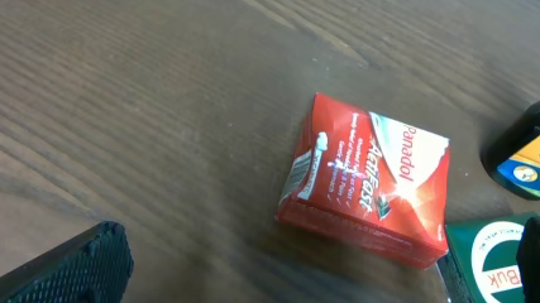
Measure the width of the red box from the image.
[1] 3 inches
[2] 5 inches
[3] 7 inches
[1]
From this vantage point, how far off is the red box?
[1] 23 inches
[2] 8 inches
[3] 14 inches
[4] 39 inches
[2]
